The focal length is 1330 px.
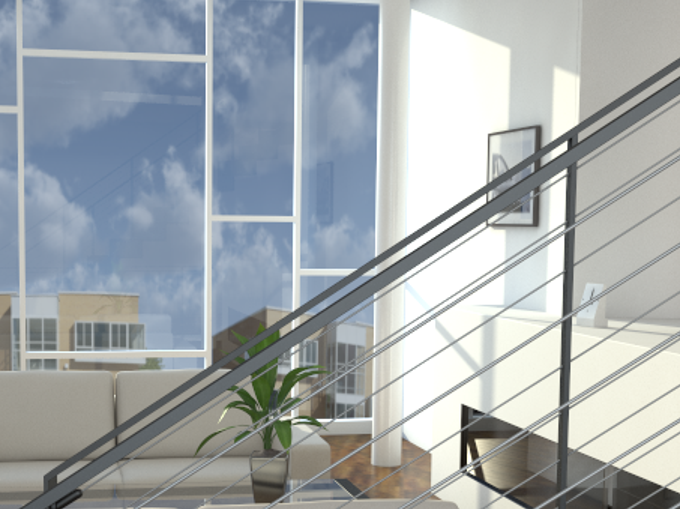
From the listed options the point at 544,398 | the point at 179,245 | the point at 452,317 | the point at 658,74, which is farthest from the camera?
the point at 179,245

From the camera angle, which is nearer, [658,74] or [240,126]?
[658,74]

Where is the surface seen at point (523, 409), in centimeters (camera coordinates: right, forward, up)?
(67, 487, -57)

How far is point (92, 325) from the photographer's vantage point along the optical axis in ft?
23.7

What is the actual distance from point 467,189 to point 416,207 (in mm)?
823

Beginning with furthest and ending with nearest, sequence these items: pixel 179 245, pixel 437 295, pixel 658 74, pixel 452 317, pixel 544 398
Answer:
pixel 179 245, pixel 437 295, pixel 452 317, pixel 544 398, pixel 658 74

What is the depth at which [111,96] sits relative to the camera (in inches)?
284

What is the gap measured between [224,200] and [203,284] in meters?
0.48

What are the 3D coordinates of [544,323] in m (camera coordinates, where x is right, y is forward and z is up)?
(0.74, 4.84, -0.25)

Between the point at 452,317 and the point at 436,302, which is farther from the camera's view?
the point at 436,302

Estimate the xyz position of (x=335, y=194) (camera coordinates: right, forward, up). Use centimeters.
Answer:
(-3, 752, 33)

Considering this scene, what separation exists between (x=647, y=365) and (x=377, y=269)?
272 cm

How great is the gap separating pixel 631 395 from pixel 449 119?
2.91 meters

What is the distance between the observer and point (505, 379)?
5052 millimetres

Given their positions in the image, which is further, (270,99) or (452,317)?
(270,99)

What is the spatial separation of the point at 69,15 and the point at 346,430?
2.72 metres

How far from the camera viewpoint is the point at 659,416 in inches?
152

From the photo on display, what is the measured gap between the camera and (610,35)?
5.19 m

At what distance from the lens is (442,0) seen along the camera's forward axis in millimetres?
6853

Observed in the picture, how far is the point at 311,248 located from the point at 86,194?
1.28 meters

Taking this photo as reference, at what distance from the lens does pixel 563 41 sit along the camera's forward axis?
5.36m

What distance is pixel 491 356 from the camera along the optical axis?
5.20 meters

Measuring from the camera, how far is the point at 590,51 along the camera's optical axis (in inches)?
205
